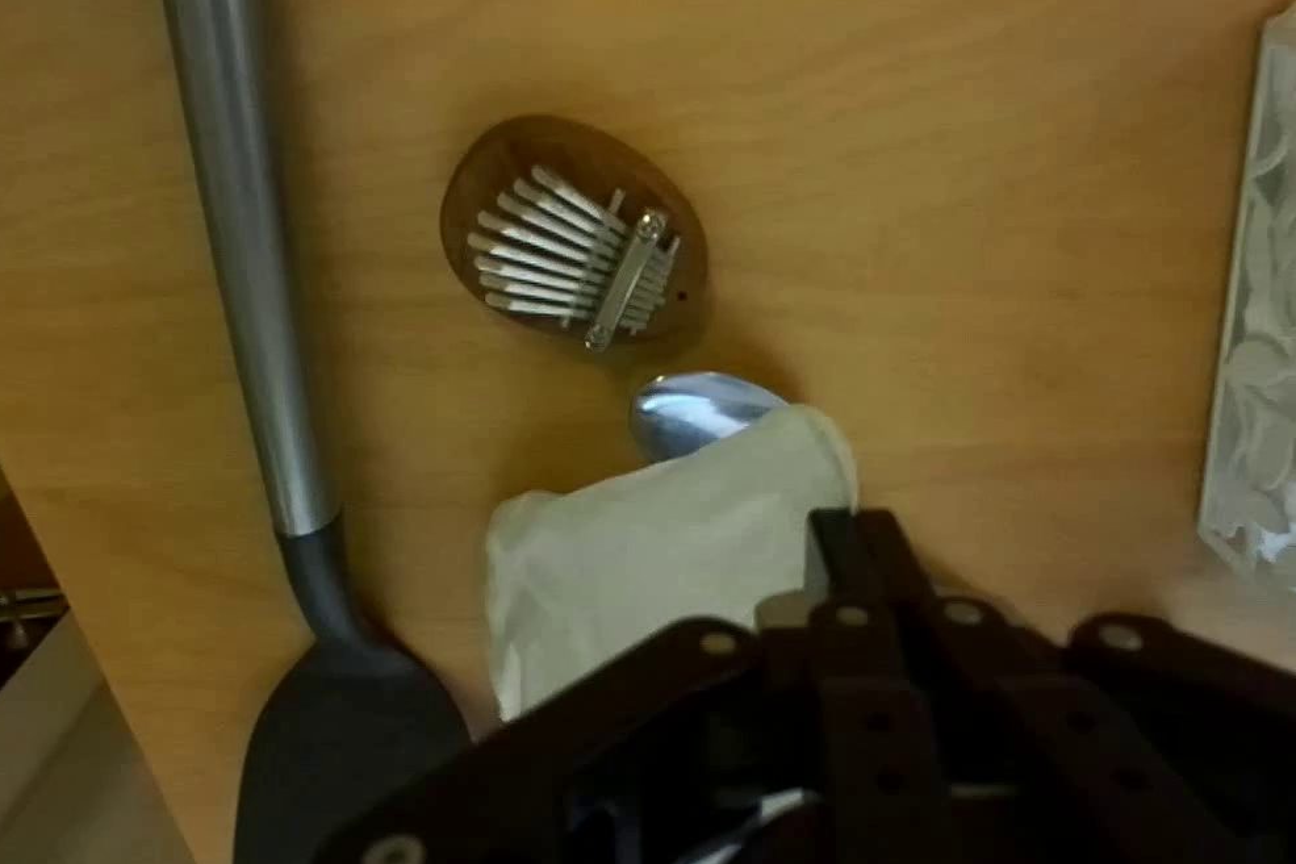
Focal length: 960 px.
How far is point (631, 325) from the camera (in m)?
0.254
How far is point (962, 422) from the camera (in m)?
0.296
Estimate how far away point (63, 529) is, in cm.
31.4
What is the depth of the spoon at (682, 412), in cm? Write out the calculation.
Actual size ≈ 3.4 cm
Opposite edges: (637, 433), (748, 382)
Size in the image = √((748 − 637)² + (433 − 382)²) = 122 px
Depth = focal length × actual size ÷ size in the image = 960 × 3.4 ÷ 122 = 26.8 cm
